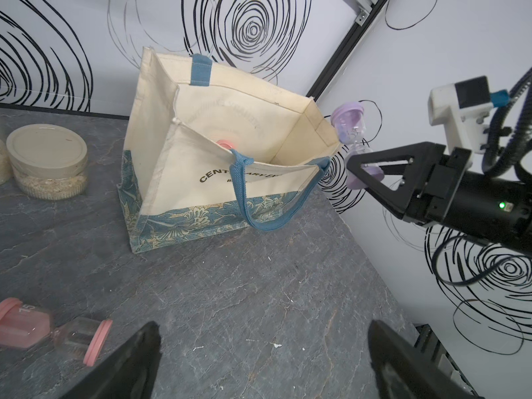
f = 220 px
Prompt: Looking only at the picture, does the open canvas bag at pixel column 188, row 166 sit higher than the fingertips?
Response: Yes

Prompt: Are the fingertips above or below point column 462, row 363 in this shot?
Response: Above

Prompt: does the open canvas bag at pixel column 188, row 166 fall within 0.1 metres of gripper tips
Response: No

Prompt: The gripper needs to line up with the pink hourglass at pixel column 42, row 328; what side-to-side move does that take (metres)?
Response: 0.235 metres to the left

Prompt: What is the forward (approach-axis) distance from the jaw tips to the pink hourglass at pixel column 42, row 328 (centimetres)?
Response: Around 9.2 centimetres

